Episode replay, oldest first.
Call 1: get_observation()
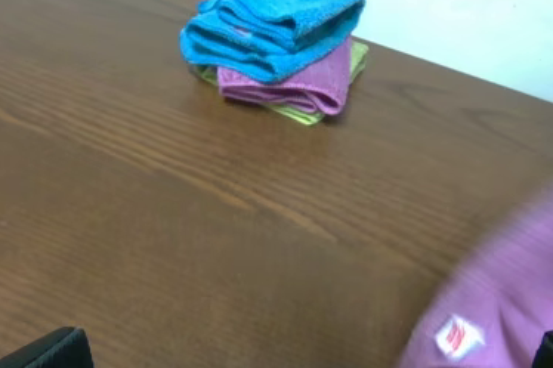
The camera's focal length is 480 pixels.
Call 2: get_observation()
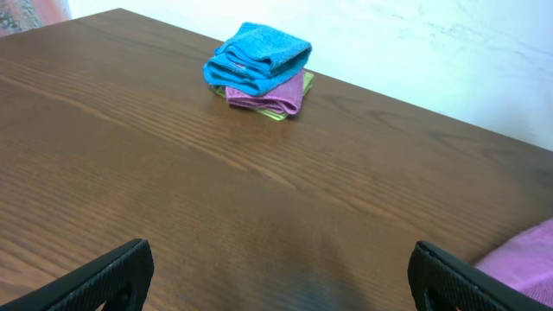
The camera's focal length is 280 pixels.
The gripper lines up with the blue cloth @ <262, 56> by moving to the left.
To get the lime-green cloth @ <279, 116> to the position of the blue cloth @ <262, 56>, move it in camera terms 0.9 inches left, 3.1 inches up and 1.5 inches back.
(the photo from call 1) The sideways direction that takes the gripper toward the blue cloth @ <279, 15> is left.
